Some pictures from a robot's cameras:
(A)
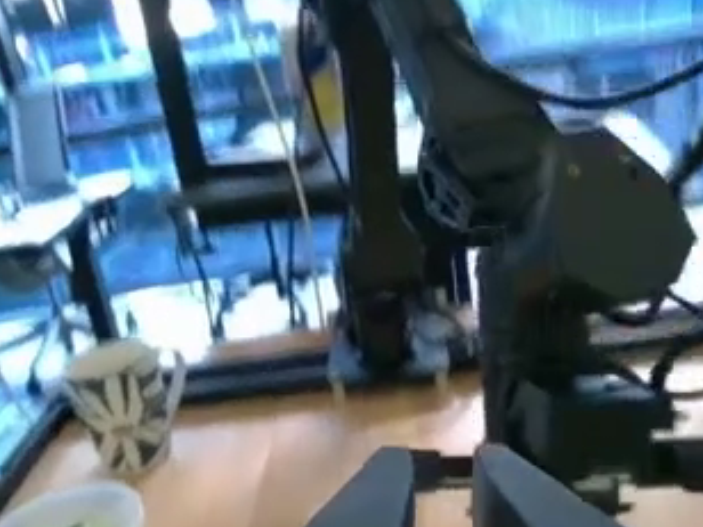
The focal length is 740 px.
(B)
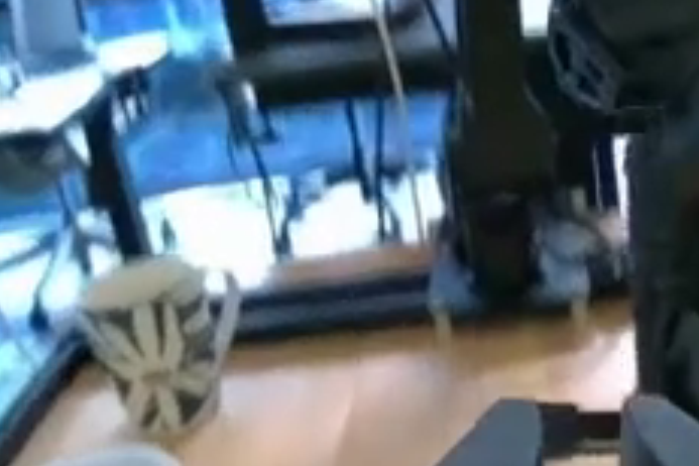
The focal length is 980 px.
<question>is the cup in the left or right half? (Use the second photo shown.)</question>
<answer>Left.</answer>
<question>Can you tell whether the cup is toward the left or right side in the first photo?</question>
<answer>Left.</answer>
